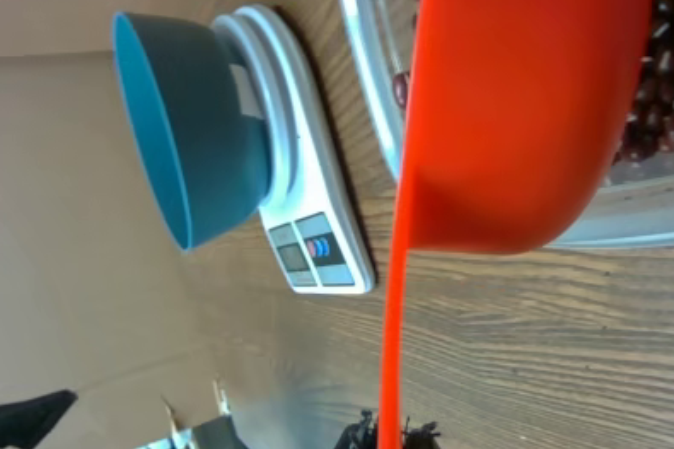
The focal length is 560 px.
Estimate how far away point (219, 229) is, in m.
0.385
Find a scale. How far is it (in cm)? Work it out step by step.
Pixel: (309, 221)
Edges: (244, 7), (332, 292)
Span in pixels = sqrt((332 - 244)^2 + (292 - 7)^2) = 298 px
True span ≈ 21.2 cm
Distance from the camera = focal length * true span / span in pixels = 560 * 21.2 / 298 = 39.8 cm
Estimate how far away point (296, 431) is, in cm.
71.7
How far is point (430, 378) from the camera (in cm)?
36.0
